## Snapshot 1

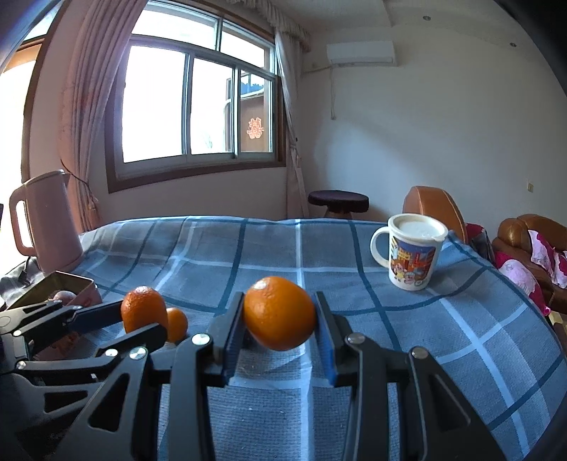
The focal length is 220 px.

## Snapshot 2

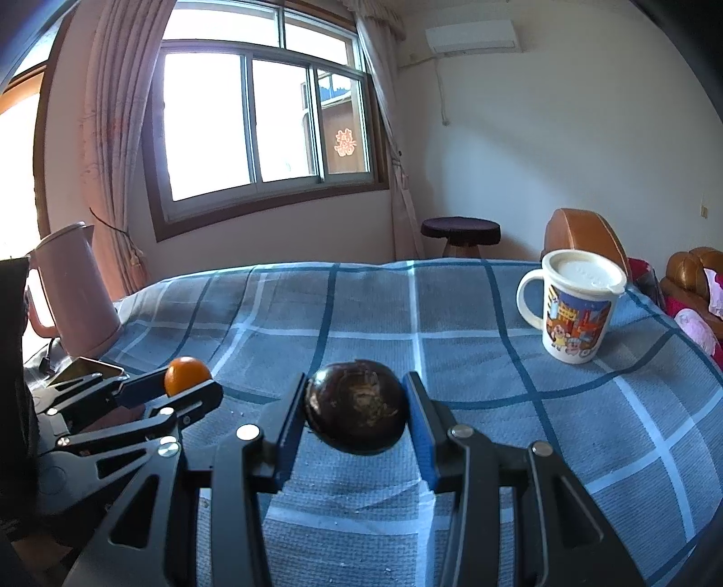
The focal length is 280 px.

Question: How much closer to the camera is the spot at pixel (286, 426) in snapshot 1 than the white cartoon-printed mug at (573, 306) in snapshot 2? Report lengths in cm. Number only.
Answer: 7

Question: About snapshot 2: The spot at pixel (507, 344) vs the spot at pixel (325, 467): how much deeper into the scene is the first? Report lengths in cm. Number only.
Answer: 10

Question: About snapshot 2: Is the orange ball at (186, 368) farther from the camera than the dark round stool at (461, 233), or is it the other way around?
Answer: dark round stool

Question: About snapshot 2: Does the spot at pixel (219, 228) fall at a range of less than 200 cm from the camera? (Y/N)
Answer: Y

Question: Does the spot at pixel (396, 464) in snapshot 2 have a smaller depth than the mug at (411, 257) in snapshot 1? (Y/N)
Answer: Y

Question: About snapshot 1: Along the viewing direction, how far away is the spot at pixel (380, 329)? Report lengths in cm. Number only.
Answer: 22

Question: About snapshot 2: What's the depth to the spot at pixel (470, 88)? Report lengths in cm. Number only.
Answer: 163

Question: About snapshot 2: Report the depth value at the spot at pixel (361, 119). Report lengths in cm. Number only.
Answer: 193

